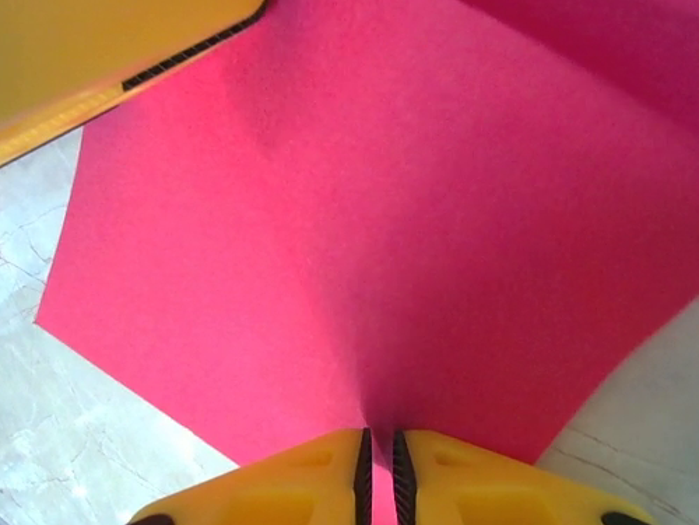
[request] How far apart are the spot at [565, 160] and the paper located at [411, 233] in real space, point to point? Answer in a sentence.
[reply] The real-world distance between the spot at [565, 160] and the paper located at [411, 233] is approximately 2.3 cm.
[request] How far apart are the spot at [306, 186] and the spot at [299, 139] in real space, point to point? Answer in a sentence.
[reply] The real-world distance between the spot at [306, 186] and the spot at [299, 139] is approximately 0.7 cm.
[request] How far apart are the spot at [224, 438] and the spot at [287, 240] in real space, point to point? Answer in a sentence.
[reply] The real-world distance between the spot at [224, 438] and the spot at [287, 240] is approximately 5.7 cm.
[request] How far apart are the spot at [84, 417] and the spot at [594, 371] in real space, point to point? Answer in a sentence.
[reply] The real-world distance between the spot at [84, 417] and the spot at [594, 371] is approximately 14.2 cm.
